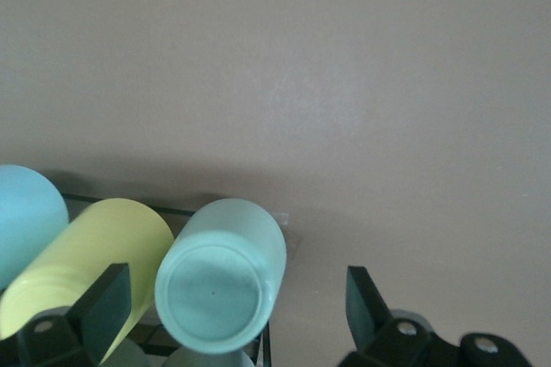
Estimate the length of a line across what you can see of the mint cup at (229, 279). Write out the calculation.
Actual size ~ 6.1 cm
Endpoints: (165, 255), (277, 297)
Size in the image = sqrt((277 - 165)**2 + (297 - 255)**2) = 120 px
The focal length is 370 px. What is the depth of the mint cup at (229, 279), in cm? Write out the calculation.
Distance from the camera = focal length * actual size / size in the image = 370 * 6.1 / 120 = 18.8 cm
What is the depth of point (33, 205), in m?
0.221
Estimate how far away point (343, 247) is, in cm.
33.4
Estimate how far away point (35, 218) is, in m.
0.218
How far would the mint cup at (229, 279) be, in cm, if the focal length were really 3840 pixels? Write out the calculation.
Distance from the camera = focal length * actual size / size in the image = 3840 * 6.1 / 120 = 195.2 cm
